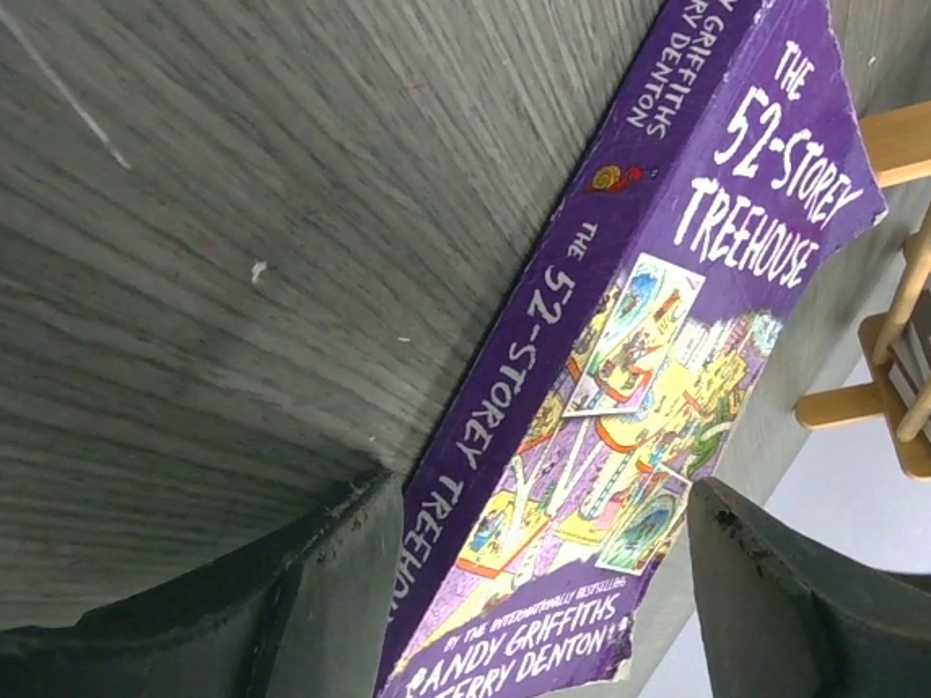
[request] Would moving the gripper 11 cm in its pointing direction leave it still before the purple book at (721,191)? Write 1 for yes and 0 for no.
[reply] 0
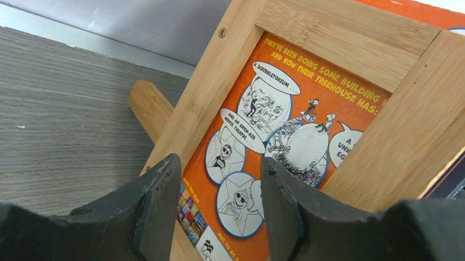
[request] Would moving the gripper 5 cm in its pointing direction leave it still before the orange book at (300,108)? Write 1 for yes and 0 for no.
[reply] 0
